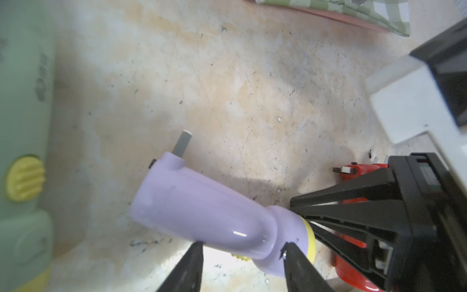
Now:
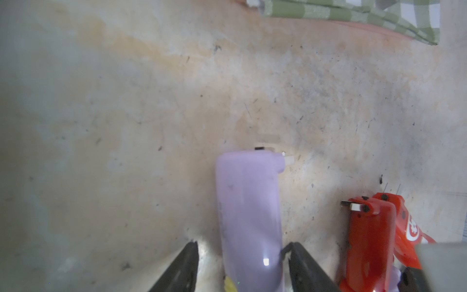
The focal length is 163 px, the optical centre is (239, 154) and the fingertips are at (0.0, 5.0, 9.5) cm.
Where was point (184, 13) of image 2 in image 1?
[199, 2]
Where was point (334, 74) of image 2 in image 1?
[320, 57]
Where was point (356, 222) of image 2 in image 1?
[346, 182]
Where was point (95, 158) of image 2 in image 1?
[134, 103]
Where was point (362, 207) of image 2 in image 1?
[351, 170]
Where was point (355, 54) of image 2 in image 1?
[337, 42]
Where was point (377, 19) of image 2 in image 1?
[351, 10]
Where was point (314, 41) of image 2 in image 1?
[301, 29]
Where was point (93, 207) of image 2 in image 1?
[131, 142]
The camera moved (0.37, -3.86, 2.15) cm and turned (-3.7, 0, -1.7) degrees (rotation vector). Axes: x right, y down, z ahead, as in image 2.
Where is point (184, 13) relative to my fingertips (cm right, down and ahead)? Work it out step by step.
In image 1: (199, 2)
Lens distortion: small, but non-square pixels can throw off triangulation
Depth by eye ≈ 8.8 cm
Right of the camera ≈ -2.9 cm
Down from the camera ≈ -7.1 cm
Offset = (right, down, depth) - fingertips = (-2.9, -7.1, 8.8) - (0.0, 5.0, 9.5) = (-2.9, -12.1, -0.7) cm
Between the fingers? no
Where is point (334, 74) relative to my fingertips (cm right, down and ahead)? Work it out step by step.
In image 1: (320, 57)
Lens distortion: small, but non-square pixels can throw off triangulation
Depth by eye ≈ 14.9 cm
Right of the camera ≈ 8.7 cm
Down from the camera ≈ -6.8 cm
Offset = (right, down, depth) - fingertips = (8.7, -6.8, 14.9) - (0.0, 5.0, 9.5) = (8.7, -11.8, 5.4) cm
Between the fingers? no
